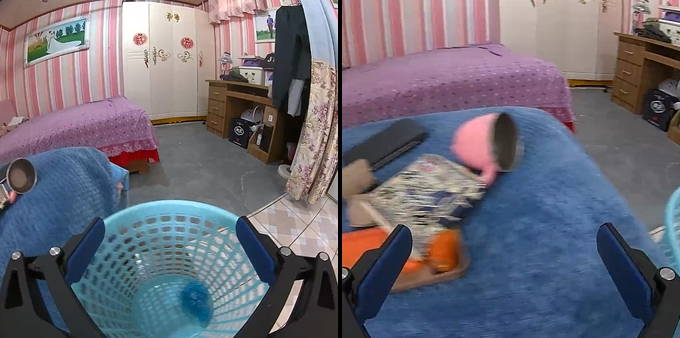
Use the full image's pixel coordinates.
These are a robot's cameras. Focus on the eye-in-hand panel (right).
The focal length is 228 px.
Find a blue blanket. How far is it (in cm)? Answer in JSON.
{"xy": [521, 296], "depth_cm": 16.1}
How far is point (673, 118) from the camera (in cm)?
140.1
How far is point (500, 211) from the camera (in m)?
0.242
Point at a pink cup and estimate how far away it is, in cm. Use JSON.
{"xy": [484, 146], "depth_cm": 26.2}
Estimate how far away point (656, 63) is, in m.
1.522
